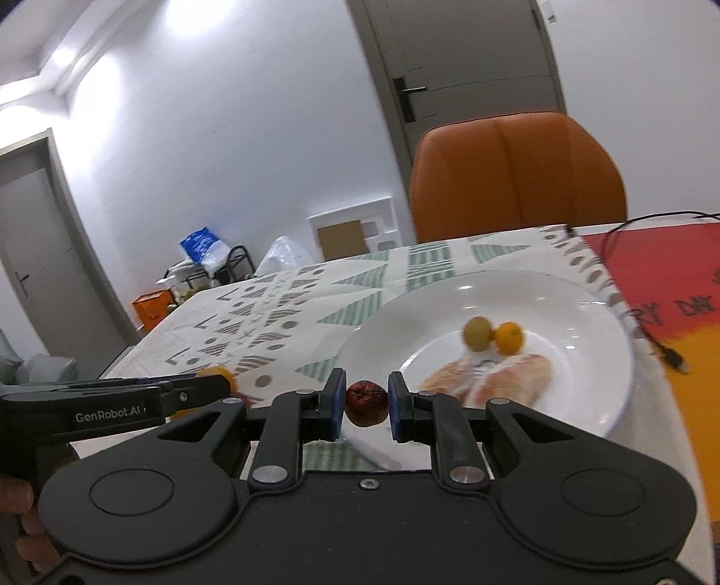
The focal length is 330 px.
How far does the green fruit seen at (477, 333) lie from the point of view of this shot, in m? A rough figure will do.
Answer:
The green fruit seen at (477, 333) sits about 0.24 m away.
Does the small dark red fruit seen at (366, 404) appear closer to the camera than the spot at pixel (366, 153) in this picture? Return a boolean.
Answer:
True
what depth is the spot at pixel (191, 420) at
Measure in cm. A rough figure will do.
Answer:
Around 8 cm.
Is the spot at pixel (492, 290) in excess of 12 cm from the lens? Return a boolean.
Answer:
True
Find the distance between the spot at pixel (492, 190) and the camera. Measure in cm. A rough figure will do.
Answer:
The camera is 65 cm from the spot at pixel (492, 190).
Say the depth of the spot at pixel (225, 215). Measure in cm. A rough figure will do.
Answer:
The spot at pixel (225, 215) sits about 186 cm away.
